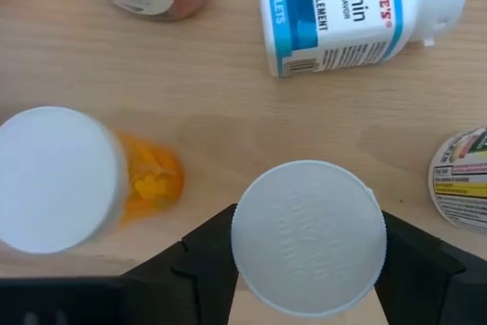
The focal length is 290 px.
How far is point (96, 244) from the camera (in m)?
0.16
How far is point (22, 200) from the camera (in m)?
0.09
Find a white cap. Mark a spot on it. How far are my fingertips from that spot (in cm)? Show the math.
Where the fingertips would meet: pixel (304, 214), depth ≈ 10.9 cm
White cap: pixel (59, 184), depth ≈ 9.2 cm
Ahead = object depth − fingertip depth = 9.2 − 10.9 = -1.7 cm
Right of the fingertips ≈ -7.9 cm
Down from the fingertips ≈ -1.2 cm
Distance = √(ahead² + right² + down²) = √((-1.7)² + (-7.9)² + (-1.2)²) = 8.2 cm
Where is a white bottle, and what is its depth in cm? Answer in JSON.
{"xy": [326, 35], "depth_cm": 11.6}
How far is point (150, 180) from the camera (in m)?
0.12
